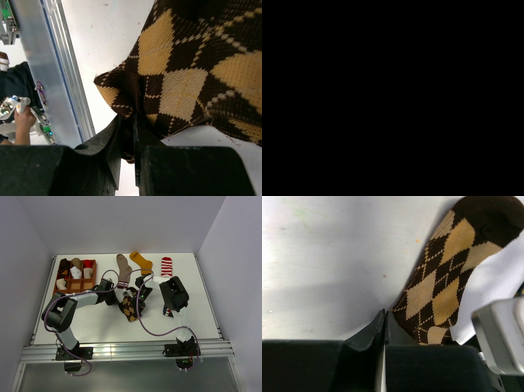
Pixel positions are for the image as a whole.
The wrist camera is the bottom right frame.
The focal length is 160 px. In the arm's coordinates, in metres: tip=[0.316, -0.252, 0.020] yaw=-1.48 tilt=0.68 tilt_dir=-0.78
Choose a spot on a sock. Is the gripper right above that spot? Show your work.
Sock: at (442, 290)
Going straight down, the gripper lands at: (381, 309)
Offset right in the image ≈ 0.076 m
Offset up in the image ≈ 0.006 m
Image right, in the arm's axes = (cos(yaw), sin(yaw)) = (cos(-1.48), sin(-1.48)) = (0.091, -0.996)
Image up, in the arm's axes = (-sin(yaw), cos(yaw)) = (0.996, 0.091)
Move = offset right × image right + offset up × image up = 0.076 × (0.091, -0.996) + 0.006 × (0.996, 0.091) = (0.013, -0.075) m
Target = tip + move = (0.316, -0.252) + (0.013, -0.075) = (0.329, -0.327) m
Distance to move = √(0.013² + (-0.075)²) = 0.076 m
Lined up (within 0.02 m)? 0.076 ≥ 0.02, so no
